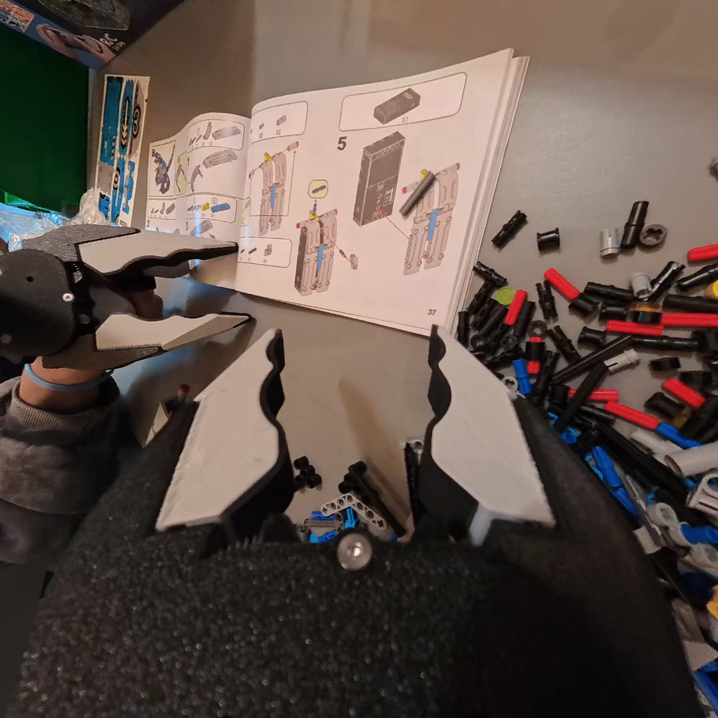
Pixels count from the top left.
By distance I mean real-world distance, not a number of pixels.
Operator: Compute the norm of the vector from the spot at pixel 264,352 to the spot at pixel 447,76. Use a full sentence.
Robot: Measured point to point, the spot at pixel 264,352 and the spot at pixel 447,76 are 161 millimetres apart.
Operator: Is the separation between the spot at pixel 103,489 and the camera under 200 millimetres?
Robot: No.
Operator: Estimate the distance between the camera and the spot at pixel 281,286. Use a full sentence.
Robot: Seen from the camera, the spot at pixel 281,286 lies at a depth of 209 millimetres.
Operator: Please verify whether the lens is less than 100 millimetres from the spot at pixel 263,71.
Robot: No.
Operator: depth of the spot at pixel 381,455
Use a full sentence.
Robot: The camera is separated from the spot at pixel 381,455 by 183 millimetres.
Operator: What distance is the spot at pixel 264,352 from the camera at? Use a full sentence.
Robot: The distance between the lens and the spot at pixel 264,352 is 111 millimetres.
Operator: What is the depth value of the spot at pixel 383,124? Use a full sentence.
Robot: The camera's distance to the spot at pixel 383,124 comes out to 166 millimetres.
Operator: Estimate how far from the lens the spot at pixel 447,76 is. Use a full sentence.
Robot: The spot at pixel 447,76 has a depth from the camera of 147 millimetres.
